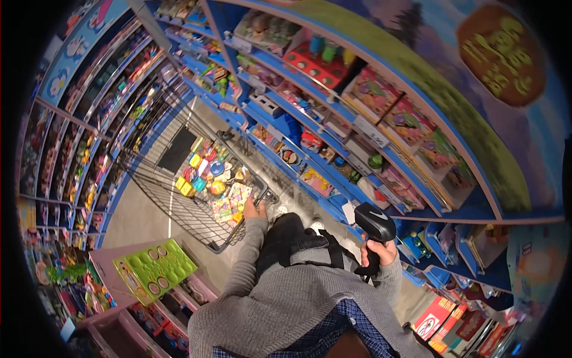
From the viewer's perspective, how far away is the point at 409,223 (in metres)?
0.77

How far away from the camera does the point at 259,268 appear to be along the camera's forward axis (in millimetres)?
444

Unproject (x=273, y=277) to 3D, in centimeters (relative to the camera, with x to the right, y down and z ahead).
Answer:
(-3.8, 15.8, 26.9)

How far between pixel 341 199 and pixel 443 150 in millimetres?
721

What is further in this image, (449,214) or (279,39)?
(279,39)

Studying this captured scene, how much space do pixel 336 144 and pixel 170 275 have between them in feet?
4.31

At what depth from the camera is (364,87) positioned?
36.7 centimetres

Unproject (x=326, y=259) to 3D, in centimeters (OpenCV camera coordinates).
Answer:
(7.2, 19.0, 40.8)

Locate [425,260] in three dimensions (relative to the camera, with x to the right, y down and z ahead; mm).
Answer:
(650, 403, 689)

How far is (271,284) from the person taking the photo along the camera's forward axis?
0.814 ft

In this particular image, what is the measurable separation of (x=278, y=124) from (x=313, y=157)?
23.6cm

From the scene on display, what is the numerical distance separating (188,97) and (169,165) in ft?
3.70

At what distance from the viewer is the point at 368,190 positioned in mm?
808

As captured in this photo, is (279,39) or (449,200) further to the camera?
(279,39)

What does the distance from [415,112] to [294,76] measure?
308mm

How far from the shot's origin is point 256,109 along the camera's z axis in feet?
2.81

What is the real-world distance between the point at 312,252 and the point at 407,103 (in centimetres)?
40.7

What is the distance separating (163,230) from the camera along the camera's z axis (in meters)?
1.36

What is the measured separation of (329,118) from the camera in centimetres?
61.6

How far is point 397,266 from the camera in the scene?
30.2 centimetres

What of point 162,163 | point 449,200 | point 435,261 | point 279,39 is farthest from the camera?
point 162,163

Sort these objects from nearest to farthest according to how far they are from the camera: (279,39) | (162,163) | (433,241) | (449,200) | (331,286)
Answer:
(331,286) < (449,200) < (279,39) < (433,241) < (162,163)
